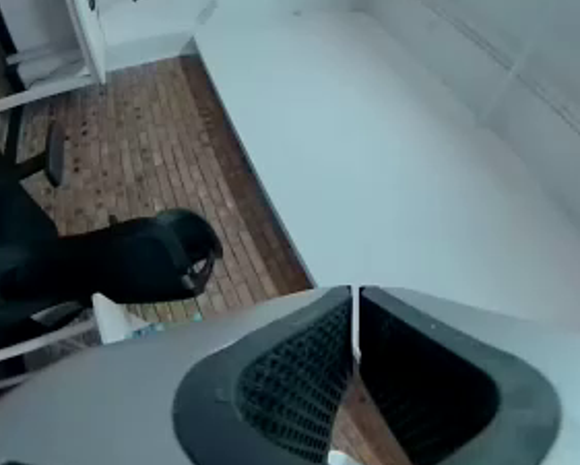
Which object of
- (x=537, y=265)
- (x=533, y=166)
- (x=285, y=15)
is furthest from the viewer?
(x=285, y=15)

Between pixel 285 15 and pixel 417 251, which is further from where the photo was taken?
pixel 285 15

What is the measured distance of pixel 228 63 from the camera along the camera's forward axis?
1.797 meters

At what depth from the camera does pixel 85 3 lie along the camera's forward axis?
1.254 m

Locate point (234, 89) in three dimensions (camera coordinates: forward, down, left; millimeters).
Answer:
(1701, -812, 352)

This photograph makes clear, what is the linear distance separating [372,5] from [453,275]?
2.342 meters

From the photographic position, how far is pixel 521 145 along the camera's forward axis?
1550 millimetres

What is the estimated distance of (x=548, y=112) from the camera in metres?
1.289

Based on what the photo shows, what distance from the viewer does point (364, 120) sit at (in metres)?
1.672

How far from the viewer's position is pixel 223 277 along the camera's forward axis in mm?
1389

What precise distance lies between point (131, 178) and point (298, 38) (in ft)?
4.910

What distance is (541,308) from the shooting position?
1.244 m

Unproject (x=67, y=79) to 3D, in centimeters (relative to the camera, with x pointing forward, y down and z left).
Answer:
(149.0, -76.2, 131.2)

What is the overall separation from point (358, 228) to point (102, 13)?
208.7 cm

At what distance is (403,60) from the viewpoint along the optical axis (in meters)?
1.965

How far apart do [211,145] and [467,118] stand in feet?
5.398

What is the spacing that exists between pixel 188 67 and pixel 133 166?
34.62 inches

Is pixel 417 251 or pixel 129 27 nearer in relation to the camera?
pixel 417 251

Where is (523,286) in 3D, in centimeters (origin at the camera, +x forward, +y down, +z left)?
(129.5, 32.9, -109.9)

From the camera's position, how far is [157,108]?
175.5 cm

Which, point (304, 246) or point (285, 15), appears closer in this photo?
point (304, 246)

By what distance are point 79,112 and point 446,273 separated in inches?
87.02

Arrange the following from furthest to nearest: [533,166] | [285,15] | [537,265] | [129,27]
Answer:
[285,15], [129,27], [533,166], [537,265]
